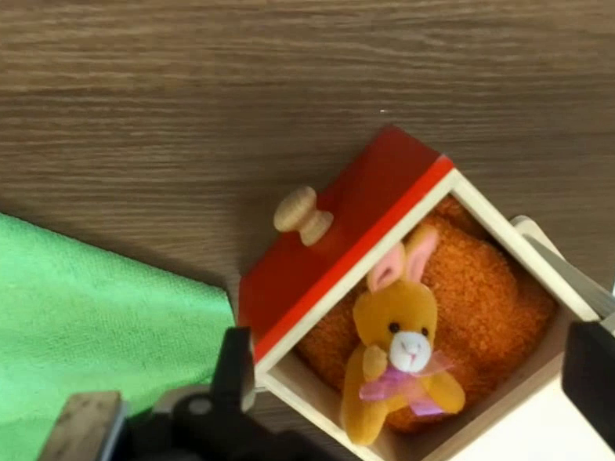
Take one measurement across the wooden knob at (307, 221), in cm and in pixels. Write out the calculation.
True size ≈ 2.4 cm
Endpoints: (284, 198), (321, 236)
Size in the image = √((321 - 284)² + (236 - 198)²) = 53 px
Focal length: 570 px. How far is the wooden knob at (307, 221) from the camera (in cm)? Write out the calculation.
Depth = focal length · true size / size in the image = 570 · 2.4 / 53 = 25.8 cm
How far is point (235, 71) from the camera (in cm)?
28.0
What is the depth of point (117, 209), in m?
0.306
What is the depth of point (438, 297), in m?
0.267
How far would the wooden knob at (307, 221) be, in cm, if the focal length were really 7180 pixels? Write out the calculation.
Depth = focal length · true size / size in the image = 7180 · 2.4 / 53 = 325.1 cm
